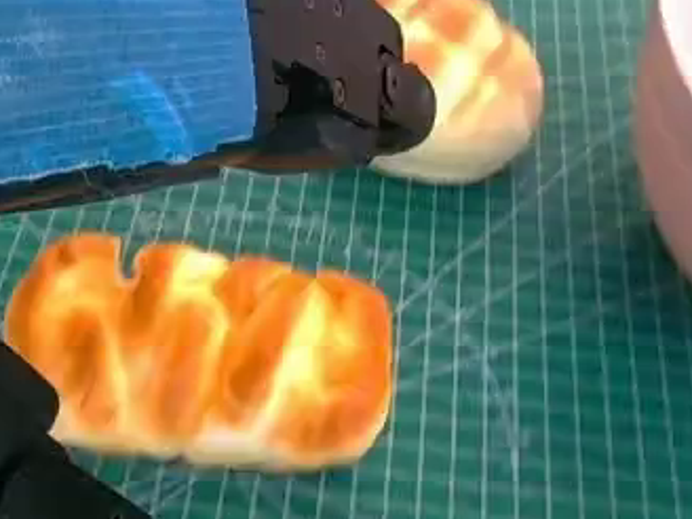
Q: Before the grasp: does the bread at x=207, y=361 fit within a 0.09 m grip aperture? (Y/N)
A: Y.
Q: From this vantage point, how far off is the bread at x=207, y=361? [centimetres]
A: That's 21.8 cm.
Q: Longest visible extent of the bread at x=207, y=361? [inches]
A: Probably 4.1 in.
